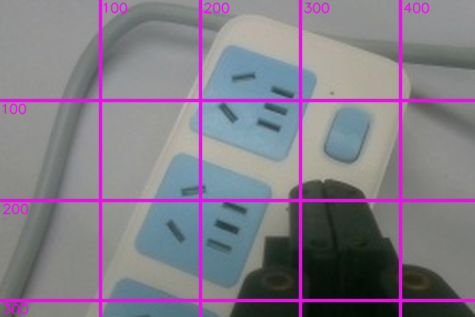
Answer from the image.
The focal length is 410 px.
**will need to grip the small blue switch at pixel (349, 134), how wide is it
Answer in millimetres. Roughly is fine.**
12 millimetres

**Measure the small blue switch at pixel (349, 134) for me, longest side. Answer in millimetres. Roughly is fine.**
18 millimetres

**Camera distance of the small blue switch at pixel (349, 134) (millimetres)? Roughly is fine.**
134 millimetres

